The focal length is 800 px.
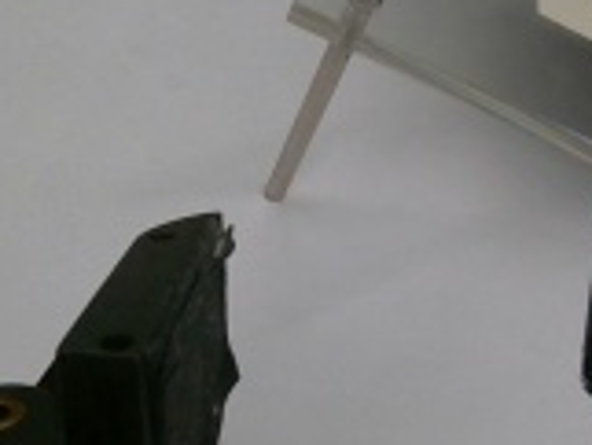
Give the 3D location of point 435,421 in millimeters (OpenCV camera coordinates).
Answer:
(33, 47, 186)

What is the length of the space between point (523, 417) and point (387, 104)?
0.398 feet

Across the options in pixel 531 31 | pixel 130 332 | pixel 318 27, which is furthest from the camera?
pixel 531 31

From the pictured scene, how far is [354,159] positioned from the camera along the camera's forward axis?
24.7 cm

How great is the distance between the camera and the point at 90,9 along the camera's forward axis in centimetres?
27.8

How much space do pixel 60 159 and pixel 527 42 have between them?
128mm

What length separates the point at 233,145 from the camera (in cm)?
24.2

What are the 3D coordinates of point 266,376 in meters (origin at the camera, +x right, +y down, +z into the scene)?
(-0.007, 0.036, 0.187)

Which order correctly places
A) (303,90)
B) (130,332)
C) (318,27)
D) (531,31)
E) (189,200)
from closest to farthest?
(130,332) < (318,27) < (531,31) < (189,200) < (303,90)

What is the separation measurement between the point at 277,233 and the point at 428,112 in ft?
0.271

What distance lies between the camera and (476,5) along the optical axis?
0.658ft

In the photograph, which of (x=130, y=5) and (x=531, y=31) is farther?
(x=130, y=5)

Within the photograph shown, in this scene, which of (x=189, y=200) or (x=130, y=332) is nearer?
(x=130, y=332)

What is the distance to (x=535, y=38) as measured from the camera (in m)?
0.200

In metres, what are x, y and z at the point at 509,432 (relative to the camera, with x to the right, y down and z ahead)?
(0.052, 0.051, 0.187)

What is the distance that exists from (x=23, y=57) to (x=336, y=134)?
0.098 m

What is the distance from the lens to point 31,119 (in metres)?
0.235

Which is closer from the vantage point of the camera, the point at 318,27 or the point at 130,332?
the point at 130,332

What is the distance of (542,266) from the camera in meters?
0.229

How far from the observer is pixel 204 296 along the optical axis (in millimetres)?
90

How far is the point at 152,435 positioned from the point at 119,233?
141mm

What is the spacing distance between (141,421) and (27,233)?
0.143m

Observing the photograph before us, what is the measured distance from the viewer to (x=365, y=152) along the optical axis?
251 mm
